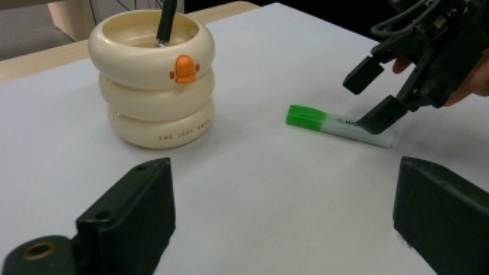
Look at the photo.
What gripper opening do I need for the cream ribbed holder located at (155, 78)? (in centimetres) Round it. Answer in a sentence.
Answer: The cream ribbed holder located at (155, 78) is approximately 10 cm in width.
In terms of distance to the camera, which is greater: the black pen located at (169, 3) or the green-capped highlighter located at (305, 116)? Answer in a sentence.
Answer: Of the black pen located at (169, 3) and the green-capped highlighter located at (305, 116), the one sitting further away is the green-capped highlighter.
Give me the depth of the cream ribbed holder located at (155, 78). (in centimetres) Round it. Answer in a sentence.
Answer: Along the camera's viewing axis, the cream ribbed holder located at (155, 78) is 23 cm out.
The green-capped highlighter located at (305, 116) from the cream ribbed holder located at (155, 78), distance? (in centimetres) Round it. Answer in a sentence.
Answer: distance from the green-capped highlighter located at (305, 116) to the cream ribbed holder located at (155, 78) is roughly 16 cm
